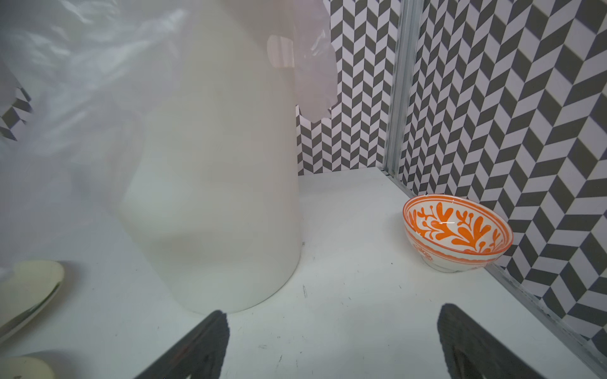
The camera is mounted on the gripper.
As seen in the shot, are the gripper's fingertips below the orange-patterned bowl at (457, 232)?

yes

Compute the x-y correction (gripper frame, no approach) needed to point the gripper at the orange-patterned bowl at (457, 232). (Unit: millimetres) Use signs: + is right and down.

(191, 84)

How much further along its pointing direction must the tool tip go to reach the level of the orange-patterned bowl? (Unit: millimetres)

182

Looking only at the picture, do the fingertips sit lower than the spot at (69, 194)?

yes

